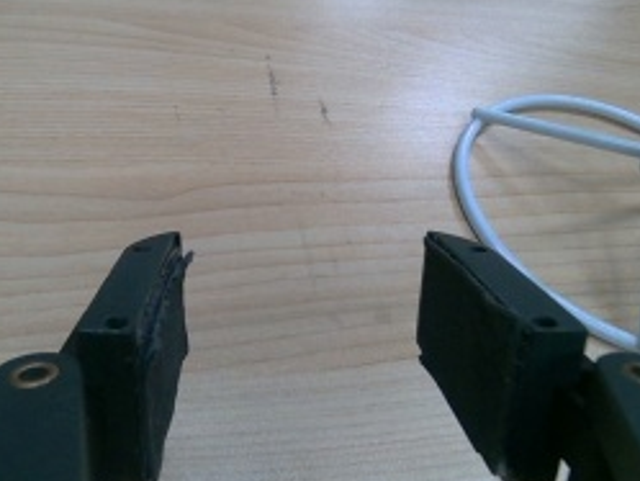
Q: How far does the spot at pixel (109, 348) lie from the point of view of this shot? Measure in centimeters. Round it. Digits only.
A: 7
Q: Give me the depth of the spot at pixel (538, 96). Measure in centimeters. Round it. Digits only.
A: 28
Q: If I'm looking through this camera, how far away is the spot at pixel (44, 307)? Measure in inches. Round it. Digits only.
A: 6
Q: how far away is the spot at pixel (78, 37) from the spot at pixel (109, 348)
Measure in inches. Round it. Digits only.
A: 9
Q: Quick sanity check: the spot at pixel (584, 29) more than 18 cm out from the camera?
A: yes
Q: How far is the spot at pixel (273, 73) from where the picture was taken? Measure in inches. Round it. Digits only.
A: 10
